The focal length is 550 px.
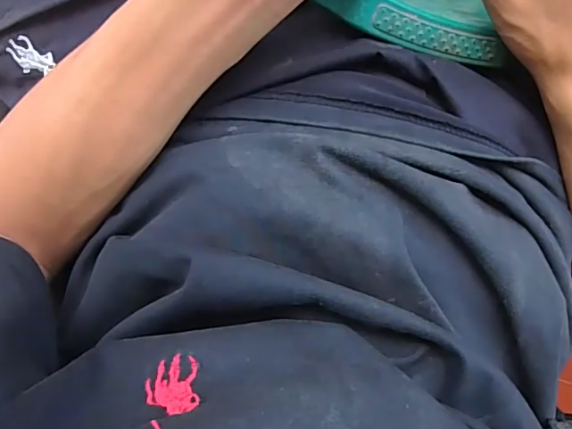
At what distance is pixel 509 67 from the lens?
0.285m

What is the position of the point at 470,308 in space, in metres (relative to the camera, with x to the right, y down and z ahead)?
(0.090, 0.044, 0.254)

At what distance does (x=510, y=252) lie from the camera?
24.8cm

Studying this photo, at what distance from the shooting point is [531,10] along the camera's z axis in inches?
9.30

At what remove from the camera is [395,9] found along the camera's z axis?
26.5 centimetres

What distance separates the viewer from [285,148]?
24.9 cm

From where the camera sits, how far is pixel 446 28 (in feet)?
0.891

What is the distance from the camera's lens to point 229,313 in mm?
224

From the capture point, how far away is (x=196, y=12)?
0.737ft

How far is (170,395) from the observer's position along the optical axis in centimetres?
19.2
